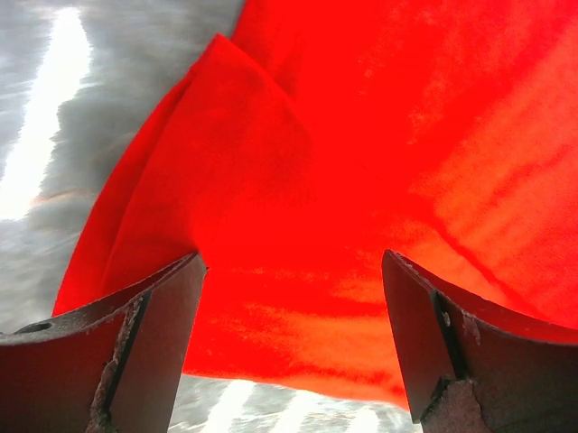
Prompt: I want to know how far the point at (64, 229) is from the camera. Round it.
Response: 13 centimetres.

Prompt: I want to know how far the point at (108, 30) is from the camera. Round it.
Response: 11 centimetres.

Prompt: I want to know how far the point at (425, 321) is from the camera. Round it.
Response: 10 centimetres.

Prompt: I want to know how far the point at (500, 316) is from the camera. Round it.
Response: 8 centimetres.

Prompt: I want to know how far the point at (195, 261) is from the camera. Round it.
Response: 14 centimetres.

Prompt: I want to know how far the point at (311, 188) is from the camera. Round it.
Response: 15 centimetres.

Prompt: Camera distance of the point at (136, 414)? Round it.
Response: 9 centimetres.

